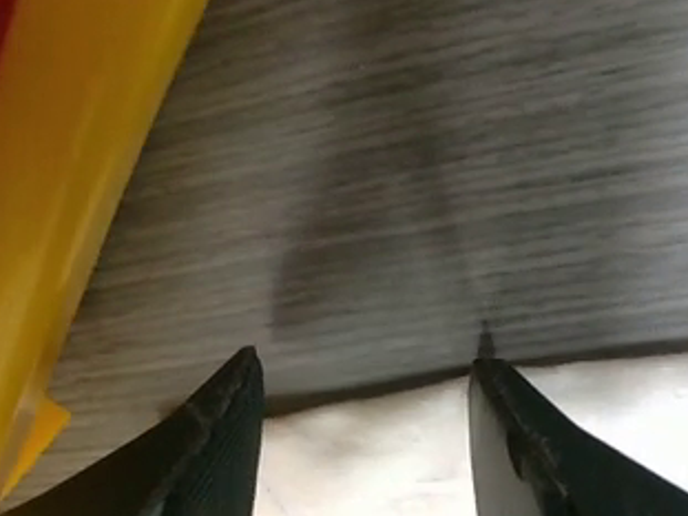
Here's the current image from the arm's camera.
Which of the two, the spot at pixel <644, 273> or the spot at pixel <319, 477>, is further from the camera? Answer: The spot at pixel <319, 477>
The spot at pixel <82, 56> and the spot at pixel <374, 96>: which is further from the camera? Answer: The spot at pixel <374, 96>
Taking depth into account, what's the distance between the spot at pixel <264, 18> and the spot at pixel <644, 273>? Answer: 71 mm
